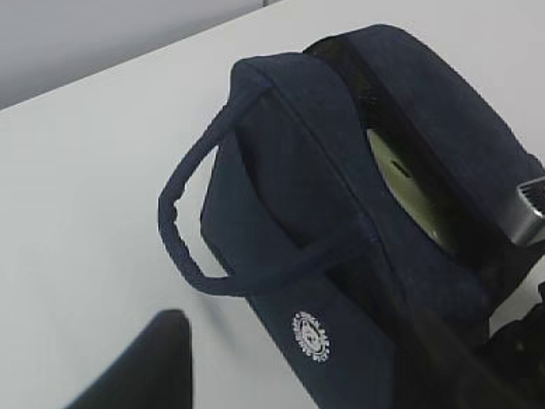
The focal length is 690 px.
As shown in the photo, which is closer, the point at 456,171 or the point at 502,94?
the point at 456,171

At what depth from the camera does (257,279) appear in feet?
1.314

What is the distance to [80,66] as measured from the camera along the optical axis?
0.695 meters

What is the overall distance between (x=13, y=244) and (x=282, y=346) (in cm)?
23.5

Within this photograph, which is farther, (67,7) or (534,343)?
(67,7)

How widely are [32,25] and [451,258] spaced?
0.457 m

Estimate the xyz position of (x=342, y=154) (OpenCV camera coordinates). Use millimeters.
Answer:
(37, -26, 362)

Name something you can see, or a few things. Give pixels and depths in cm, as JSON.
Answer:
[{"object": "lunch box", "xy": [411, 186], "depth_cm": 39.9}]

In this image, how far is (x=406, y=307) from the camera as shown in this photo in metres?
0.344

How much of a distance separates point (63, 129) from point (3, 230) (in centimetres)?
11.6

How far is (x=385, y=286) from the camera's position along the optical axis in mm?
350

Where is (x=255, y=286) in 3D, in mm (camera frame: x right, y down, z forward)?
(-10, 47, 401)

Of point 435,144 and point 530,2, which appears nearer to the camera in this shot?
point 435,144

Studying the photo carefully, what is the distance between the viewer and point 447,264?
1.176 feet

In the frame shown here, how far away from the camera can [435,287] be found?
1.143 feet

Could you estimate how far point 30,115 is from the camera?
2.108 ft

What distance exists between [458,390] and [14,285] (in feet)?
1.625

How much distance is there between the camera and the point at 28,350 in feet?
1.643
